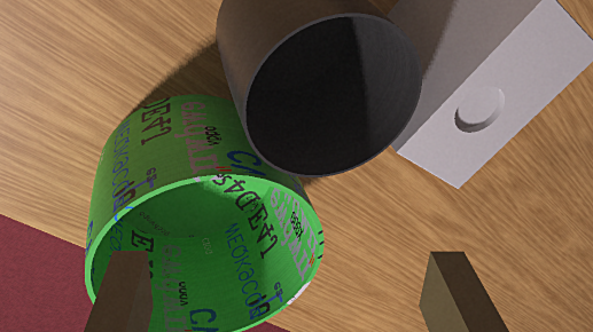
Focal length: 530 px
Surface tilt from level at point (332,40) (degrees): 0
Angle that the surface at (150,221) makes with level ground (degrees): 0
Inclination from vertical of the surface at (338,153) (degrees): 0
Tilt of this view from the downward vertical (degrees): 42
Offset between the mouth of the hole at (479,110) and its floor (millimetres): 4
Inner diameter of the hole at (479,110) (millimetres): 22
